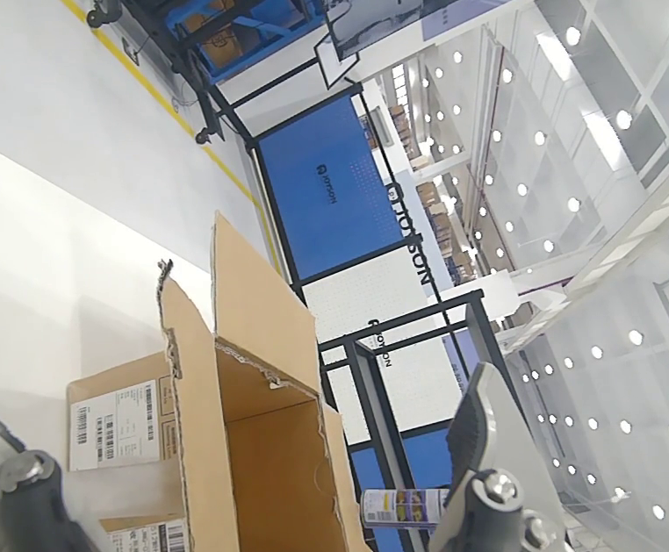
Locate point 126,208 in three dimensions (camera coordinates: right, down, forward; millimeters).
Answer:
(-881, -298, 1750)

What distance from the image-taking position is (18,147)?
1259mm

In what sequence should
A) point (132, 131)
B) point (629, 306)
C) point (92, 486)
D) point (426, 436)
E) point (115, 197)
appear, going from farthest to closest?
point (629, 306) → point (426, 436) → point (132, 131) → point (115, 197) → point (92, 486)

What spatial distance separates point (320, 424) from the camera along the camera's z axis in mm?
543

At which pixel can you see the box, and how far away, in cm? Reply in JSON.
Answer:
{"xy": [258, 459], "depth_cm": 53.8}

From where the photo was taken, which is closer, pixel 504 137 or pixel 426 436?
pixel 426 436

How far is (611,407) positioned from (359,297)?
18.258 feet

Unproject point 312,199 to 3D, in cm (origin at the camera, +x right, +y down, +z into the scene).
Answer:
(-19.8, -64.7, 377.5)

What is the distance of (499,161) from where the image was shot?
21.406 feet

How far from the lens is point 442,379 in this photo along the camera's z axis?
3.188 metres

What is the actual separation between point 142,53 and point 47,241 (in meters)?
2.618

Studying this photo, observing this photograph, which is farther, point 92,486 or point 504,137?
point 504,137

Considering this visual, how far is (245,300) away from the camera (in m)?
0.389

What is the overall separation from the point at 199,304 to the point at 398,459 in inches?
32.79

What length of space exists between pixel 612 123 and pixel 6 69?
5.822 m

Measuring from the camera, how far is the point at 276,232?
380.5 cm

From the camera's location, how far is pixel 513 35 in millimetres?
5457

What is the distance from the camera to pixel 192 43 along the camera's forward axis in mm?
2788
